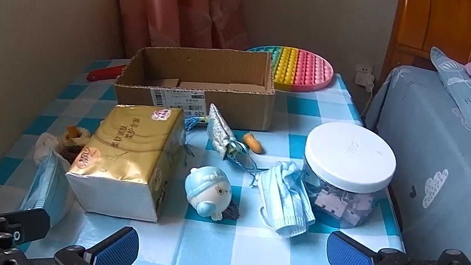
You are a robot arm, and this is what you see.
If a divider were set up midway between the white lid and the patterned pouch, which compartment would the patterned pouch end up in, from the camera's view: right or left? left
Suppose a camera move to centre the white lid is too large. Which side of centre will the white lid end up on, right or left? left
To hold on to the gold tissue pack for as long as possible while panning, which way should the camera go, left or right? left
If I push the gold tissue pack from its right side, will it move away from the centre or toward the centre of the photo? away from the centre
Would pulling the rainbow pop toy at (299, 69) toward the patterned pouch mean dragging it to the right in the image? no
Scanning the image column by column from right to left, which do you reach first, the rainbow pop toy at (299, 69) or the pale blue squishy toy at (209, 191)? the rainbow pop toy
